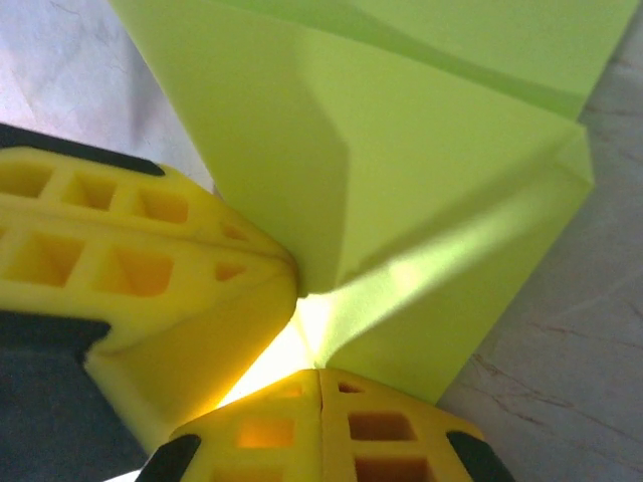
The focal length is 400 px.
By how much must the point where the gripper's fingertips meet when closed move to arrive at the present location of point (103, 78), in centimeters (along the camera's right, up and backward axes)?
(-5.2, 7.4, 0.0)

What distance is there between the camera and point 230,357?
0.069 m

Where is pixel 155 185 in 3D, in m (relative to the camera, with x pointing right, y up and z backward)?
(-0.030, 0.011, -0.073)

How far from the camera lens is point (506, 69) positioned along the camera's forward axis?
0.128 ft

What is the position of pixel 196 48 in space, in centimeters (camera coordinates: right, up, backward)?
(-2.0, 3.2, -6.5)

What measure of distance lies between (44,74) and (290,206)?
0.096 meters

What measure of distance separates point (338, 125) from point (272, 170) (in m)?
0.016

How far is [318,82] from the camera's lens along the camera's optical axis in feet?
0.174

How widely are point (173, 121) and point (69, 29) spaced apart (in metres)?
0.042

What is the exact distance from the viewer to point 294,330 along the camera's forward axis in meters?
0.085

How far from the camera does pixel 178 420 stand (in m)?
0.066

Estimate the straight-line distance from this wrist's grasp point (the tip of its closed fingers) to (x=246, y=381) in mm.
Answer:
27

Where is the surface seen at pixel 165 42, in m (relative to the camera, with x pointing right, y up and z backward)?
(-0.027, 0.035, -0.069)

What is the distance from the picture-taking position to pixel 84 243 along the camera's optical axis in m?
0.058

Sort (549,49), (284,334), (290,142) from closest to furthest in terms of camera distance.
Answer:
1. (549,49)
2. (290,142)
3. (284,334)

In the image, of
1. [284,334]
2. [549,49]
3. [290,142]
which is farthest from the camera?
[284,334]

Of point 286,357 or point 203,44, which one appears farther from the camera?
point 286,357

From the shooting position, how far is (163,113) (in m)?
0.081

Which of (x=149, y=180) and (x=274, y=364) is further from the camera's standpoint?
(x=274, y=364)

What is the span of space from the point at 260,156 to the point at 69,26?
6.7cm

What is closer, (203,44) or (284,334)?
(203,44)

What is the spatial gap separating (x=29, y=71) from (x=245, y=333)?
112 mm

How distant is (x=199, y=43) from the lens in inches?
2.51

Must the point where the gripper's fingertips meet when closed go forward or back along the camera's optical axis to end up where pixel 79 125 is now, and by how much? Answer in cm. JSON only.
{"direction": "forward", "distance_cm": 1.8}

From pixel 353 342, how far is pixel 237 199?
0.035 metres

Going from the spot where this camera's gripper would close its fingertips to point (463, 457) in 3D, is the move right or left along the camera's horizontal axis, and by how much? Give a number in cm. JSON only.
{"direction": "right", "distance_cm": 2.0}

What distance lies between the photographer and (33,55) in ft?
0.368
